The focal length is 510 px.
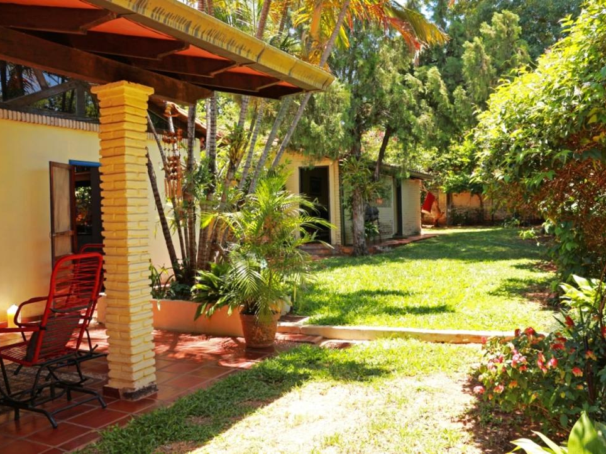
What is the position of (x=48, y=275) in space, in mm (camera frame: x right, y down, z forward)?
(-4187, 795, 8360)

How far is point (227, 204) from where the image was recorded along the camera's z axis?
7.26m

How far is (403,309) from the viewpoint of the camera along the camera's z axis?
24.8ft

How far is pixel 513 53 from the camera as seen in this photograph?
16.4 metres

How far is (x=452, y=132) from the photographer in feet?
53.5

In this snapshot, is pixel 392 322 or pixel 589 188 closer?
pixel 589 188

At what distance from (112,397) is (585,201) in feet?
13.9

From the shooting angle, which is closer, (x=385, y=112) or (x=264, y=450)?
(x=264, y=450)

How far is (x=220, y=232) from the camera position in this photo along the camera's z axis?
7.62 m

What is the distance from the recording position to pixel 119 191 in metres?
4.58

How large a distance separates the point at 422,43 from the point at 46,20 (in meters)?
9.94

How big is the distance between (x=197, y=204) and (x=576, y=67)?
18.3 ft

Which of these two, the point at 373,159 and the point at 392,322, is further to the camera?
the point at 373,159

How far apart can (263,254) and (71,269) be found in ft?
6.89

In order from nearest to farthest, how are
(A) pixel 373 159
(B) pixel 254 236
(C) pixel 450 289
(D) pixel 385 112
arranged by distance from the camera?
(B) pixel 254 236
(C) pixel 450 289
(D) pixel 385 112
(A) pixel 373 159

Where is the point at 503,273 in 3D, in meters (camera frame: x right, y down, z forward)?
(4.24, 0.99, 10.67)

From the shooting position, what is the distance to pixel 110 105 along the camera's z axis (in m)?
4.63

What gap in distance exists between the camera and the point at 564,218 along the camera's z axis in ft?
13.3

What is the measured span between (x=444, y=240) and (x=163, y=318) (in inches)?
566

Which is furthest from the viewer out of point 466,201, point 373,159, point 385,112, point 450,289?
point 466,201

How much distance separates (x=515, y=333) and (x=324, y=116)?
10.8 m

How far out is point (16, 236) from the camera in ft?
25.9

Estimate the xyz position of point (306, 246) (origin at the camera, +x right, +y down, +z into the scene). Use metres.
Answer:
(0.12, 0.68, 17.69)
